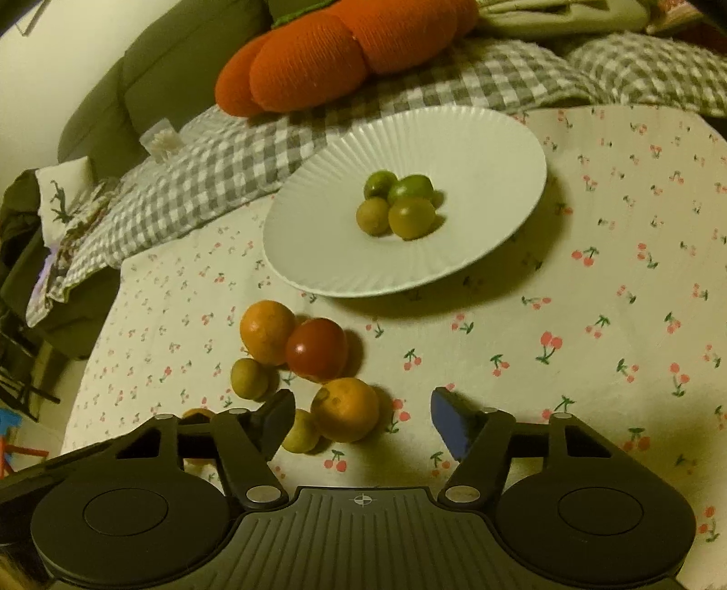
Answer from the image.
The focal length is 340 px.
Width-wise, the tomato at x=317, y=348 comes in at 3.6 centimetres.
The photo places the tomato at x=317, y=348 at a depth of 18.4 centimetres.
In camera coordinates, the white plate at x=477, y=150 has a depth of 22.9 centimetres.
